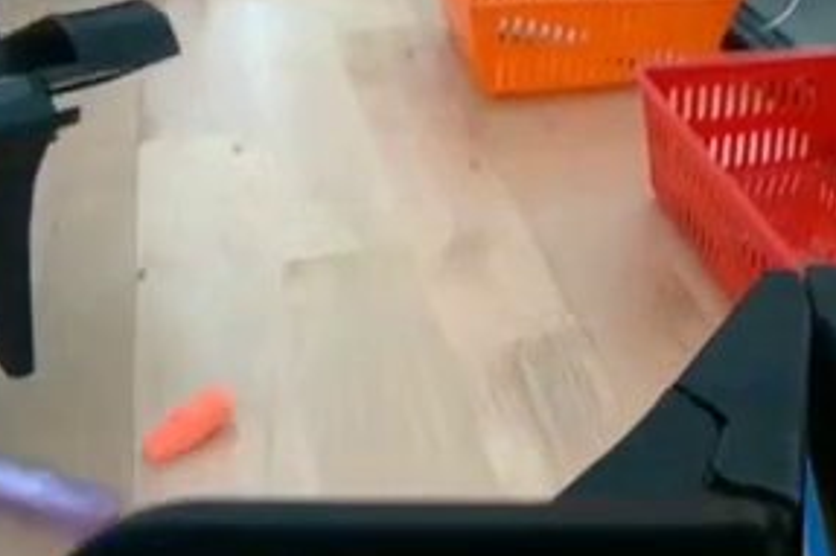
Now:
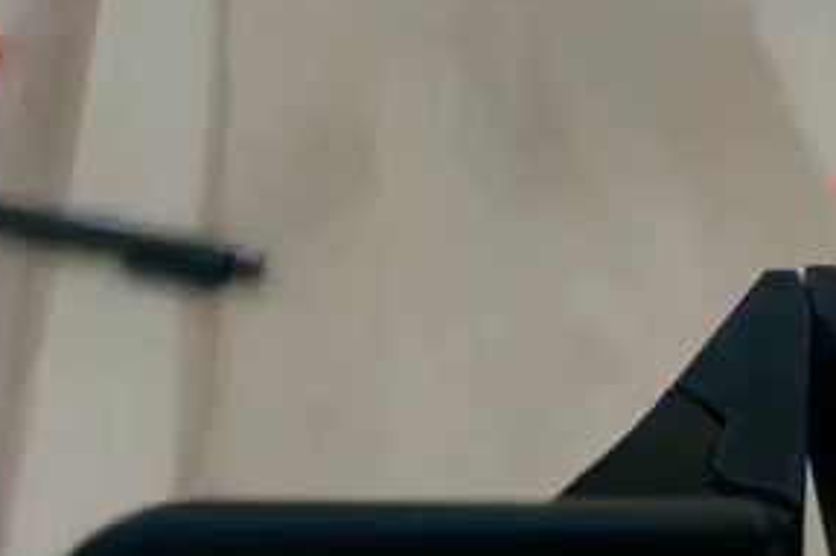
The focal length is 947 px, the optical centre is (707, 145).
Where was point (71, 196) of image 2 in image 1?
out of view
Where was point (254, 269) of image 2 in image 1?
out of view
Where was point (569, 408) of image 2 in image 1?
out of view
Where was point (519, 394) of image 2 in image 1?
out of view
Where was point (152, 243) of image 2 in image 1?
out of view
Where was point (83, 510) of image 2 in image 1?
out of view
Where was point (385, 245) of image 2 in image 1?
out of view
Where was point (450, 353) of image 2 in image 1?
out of view
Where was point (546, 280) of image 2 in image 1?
out of view
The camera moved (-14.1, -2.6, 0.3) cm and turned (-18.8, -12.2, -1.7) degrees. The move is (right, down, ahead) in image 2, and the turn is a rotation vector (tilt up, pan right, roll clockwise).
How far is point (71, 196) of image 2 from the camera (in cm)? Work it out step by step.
Same point in image 1: out of view, so can't triangulate
Depth by eye ~ 29.4 cm
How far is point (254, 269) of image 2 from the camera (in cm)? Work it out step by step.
Same point in image 1: out of view, so can't triangulate
Depth by eye ~ 27.6 cm
